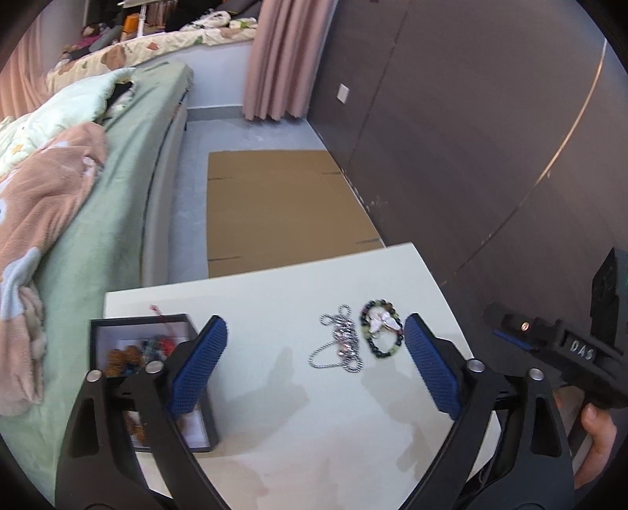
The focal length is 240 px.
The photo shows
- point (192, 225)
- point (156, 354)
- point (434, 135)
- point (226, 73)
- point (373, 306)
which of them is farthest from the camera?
point (226, 73)

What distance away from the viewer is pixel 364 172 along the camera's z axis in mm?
1061

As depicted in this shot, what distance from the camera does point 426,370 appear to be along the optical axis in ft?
0.269

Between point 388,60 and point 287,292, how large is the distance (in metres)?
1.018

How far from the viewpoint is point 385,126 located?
869 millimetres

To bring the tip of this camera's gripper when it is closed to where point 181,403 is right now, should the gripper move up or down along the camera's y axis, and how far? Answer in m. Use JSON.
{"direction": "down", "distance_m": 0.016}

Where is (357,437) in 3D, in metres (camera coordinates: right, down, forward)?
(0.045, 0.193, 0.193)

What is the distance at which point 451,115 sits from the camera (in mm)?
571

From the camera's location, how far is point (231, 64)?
1107 mm

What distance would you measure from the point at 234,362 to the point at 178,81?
3.780ft

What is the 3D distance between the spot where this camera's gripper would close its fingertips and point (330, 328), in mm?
145

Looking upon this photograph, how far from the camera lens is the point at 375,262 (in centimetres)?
33.3

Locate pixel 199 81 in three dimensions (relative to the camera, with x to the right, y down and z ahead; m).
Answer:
(-0.725, -1.073, 1.115)

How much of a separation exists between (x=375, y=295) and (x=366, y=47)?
3.827 ft

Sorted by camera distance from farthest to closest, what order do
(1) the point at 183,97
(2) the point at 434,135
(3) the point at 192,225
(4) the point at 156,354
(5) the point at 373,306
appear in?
(1) the point at 183,97, (3) the point at 192,225, (2) the point at 434,135, (5) the point at 373,306, (4) the point at 156,354

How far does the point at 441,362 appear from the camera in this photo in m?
0.072

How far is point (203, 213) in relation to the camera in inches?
35.12

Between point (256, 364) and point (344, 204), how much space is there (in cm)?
95.5

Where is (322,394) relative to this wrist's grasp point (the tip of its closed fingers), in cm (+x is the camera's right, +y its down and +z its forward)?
(0.9, 11.2, 8.7)

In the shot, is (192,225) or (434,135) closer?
(434,135)

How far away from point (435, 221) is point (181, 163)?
118.5cm

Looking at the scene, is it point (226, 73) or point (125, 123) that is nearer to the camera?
point (125, 123)

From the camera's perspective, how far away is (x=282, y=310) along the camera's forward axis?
0.265 metres

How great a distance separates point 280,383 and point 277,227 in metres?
0.756

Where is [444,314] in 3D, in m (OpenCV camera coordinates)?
(0.187, 0.090, 0.301)

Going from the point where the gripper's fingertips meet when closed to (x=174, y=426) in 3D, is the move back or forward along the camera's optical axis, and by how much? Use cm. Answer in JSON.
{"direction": "back", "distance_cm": 8.5}

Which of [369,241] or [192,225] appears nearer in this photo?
[192,225]
